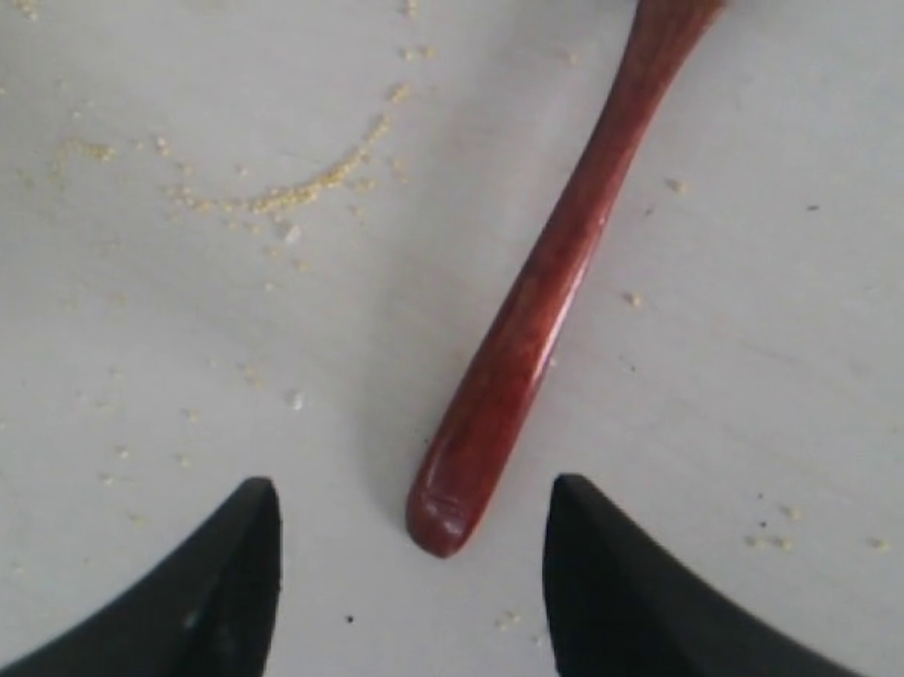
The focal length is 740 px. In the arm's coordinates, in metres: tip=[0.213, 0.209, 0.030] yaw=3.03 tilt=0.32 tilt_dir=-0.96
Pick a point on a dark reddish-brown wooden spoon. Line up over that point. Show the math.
Dark reddish-brown wooden spoon: at (455, 485)
Spot straight below the gripper: (444, 471)
Gap right in the picture ≈ 0.002 m
Gap up in the picture ≈ -0.003 m
Picture right, in the arm's axes = (cos(yaw), sin(yaw)) = (cos(3.03), sin(3.03)) = (-0.994, 0.111)
Picture up, in the arm's axes = (-sin(yaw), cos(yaw)) = (-0.111, -0.994)
Move = gap right * picture right + gap up * picture up = 0.002 * (-0.994, 0.111) + (-0.003) * (-0.111, -0.994) = (-0.002, 0.003) m
Target = tip + move = (0.213, 0.209) + (-0.002, 0.003) = (0.211, 0.212) m
Distance to move = sqrt((-0.002)^2 + 0.003^2) = 0.004 m
Lined up before the move (within 0.02 m)? 0.004 < 0.02, so yes
